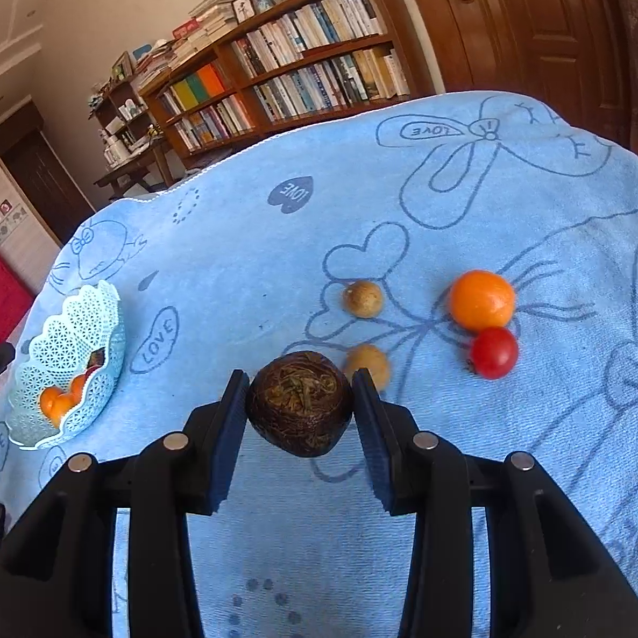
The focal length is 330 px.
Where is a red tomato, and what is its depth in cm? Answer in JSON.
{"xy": [493, 357], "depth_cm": 14.8}
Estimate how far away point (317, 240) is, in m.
0.306
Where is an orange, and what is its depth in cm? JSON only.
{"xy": [481, 299], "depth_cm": 16.9}
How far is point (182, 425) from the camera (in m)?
0.227
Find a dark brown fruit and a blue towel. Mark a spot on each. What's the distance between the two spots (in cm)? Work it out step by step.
Dark brown fruit: pixel (298, 398), depth ≈ 10.4 cm
Blue towel: pixel (229, 270), depth ≈ 33.4 cm
Gap across the image ≈ 9.2 cm
Depth gap = 33.4 - 10.4 = 23.0 cm
Distance = √(gap across the image² + depth gap²) = √(9.2² + 23.0²) = 24.8 cm
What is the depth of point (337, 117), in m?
1.273
